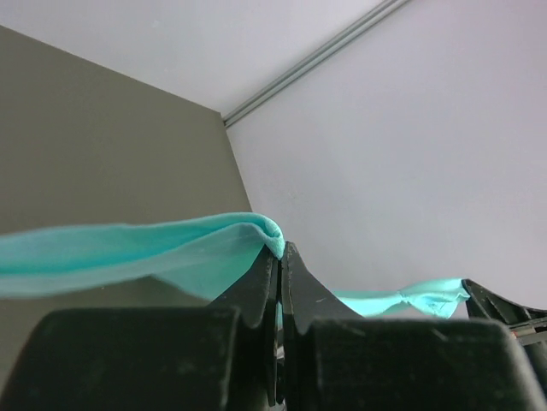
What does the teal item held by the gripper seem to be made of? It seems to be made of soft, thin fabric.
Pixel [254, 107] nearer to the lens than pixel [444, 103]? Return a boolean. false
What's the depth to the walls at [385, 128]? The walls at [385, 128] are at a depth of 877 mm.
camera to pixel [334, 126] distance pls The depth of pixel [334, 126] is 956 mm.
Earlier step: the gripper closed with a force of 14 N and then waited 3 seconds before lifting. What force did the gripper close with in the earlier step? 14 N
What's the depth to pixel [307, 198]? Pixel [307, 198] has a depth from the camera of 995 mm.
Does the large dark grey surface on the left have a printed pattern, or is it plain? It is plain, with no printed pattern.
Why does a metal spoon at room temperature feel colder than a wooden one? Metal conducts heat away from your hand faster than wood does.
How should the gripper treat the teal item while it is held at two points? Hold firmly, without pulling too hard
